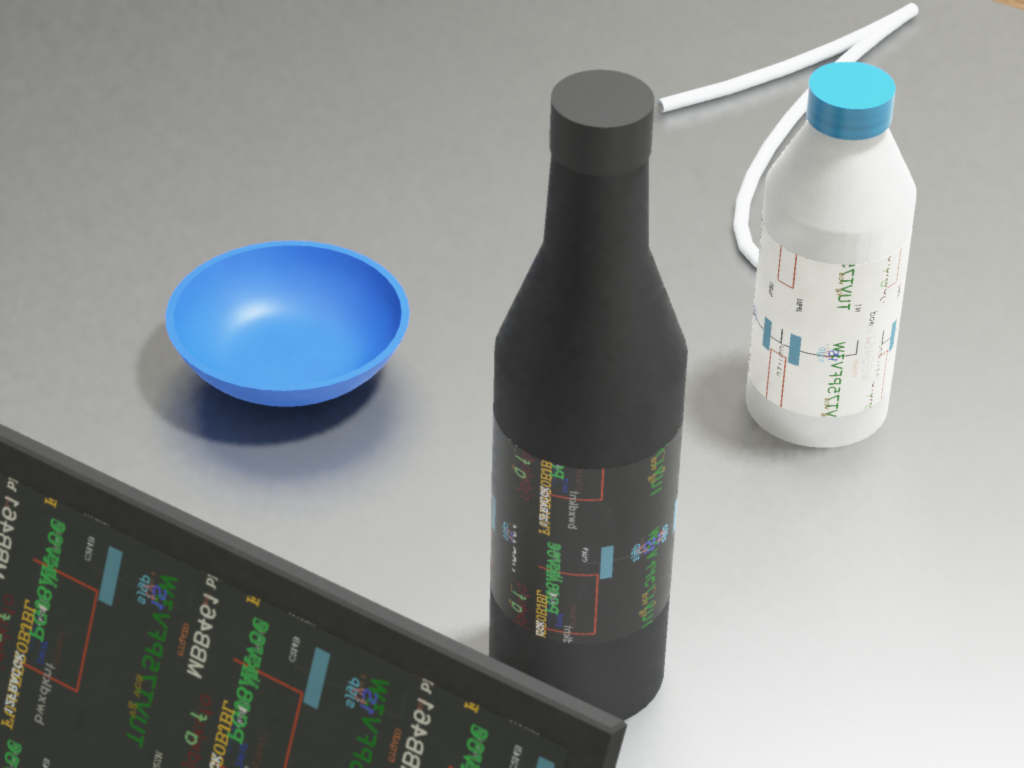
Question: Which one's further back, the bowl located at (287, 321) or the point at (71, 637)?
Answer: the bowl located at (287, 321)

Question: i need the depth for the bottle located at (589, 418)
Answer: 33.6 inches

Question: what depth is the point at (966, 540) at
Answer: 39.9 inches

